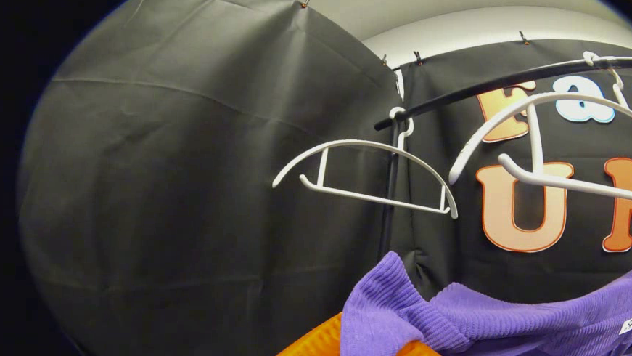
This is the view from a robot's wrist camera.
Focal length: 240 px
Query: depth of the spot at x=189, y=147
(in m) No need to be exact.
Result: 0.38 metres
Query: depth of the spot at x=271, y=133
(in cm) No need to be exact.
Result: 52 centimetres
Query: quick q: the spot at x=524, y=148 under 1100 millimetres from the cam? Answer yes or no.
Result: Yes
